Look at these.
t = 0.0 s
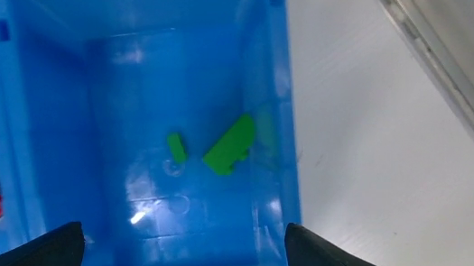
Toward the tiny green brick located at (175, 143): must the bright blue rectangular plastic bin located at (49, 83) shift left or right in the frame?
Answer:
Right
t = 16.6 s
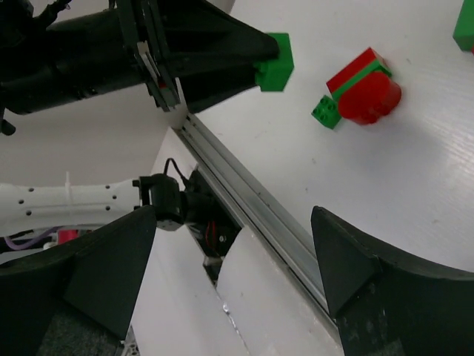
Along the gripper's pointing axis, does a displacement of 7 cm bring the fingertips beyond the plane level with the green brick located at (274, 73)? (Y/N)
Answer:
N
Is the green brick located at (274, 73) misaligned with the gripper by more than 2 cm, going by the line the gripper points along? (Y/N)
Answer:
Y
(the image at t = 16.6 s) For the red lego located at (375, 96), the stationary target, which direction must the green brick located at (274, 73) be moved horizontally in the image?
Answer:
Right
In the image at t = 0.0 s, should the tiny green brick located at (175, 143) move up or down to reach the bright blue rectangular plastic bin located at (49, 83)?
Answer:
Up
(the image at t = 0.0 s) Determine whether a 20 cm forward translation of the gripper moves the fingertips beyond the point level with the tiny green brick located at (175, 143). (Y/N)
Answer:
Y
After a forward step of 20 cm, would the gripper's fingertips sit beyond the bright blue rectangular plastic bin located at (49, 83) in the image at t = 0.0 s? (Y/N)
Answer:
Y
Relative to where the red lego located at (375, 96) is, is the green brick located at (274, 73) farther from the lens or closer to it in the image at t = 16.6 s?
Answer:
Closer
